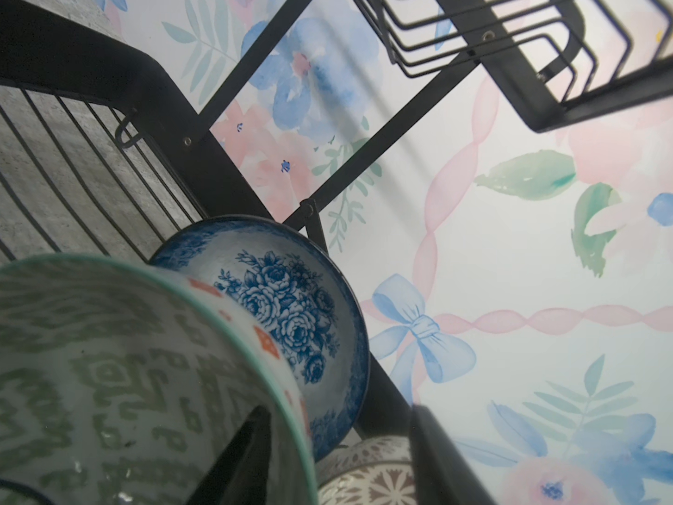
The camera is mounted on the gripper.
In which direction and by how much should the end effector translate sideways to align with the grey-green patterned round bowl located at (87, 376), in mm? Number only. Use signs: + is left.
+95
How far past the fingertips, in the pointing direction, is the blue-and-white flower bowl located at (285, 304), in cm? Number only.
9.2
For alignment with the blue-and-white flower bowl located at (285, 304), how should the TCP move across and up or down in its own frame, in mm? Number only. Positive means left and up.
[+31, -27]
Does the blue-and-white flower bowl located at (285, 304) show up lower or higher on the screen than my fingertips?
higher
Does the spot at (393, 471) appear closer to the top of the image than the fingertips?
no
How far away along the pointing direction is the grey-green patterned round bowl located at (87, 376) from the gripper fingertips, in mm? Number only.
25
